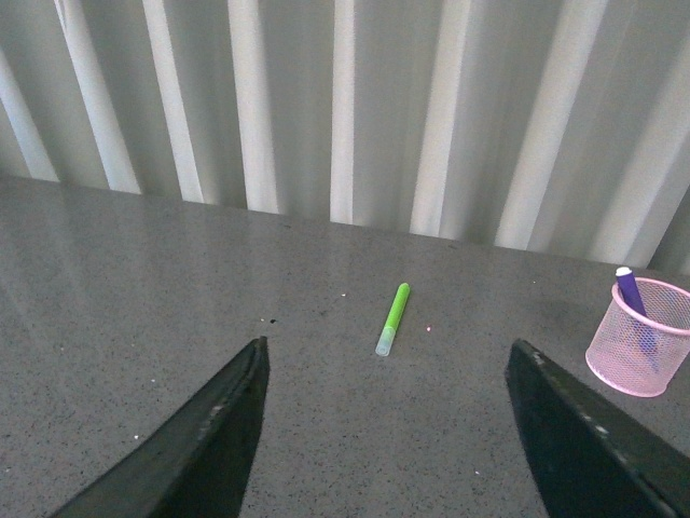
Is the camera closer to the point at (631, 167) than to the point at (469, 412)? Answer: nope
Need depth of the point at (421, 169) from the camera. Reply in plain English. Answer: Measured from the camera, the point at (421, 169) is 680 mm away.
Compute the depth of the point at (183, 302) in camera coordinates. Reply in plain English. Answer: In this image, the depth of the point at (183, 302) is roughly 547 mm.
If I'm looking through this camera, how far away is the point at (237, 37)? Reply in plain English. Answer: The camera is separated from the point at (237, 37) by 612 mm.
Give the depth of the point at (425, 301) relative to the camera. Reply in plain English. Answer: The z-distance from the camera to the point at (425, 301) is 569 mm.
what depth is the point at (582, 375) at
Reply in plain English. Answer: The point at (582, 375) sits 471 mm from the camera.
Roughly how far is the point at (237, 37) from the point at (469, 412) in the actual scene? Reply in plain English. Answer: distance from the point at (237, 37) to the point at (469, 412) is roughly 578 mm
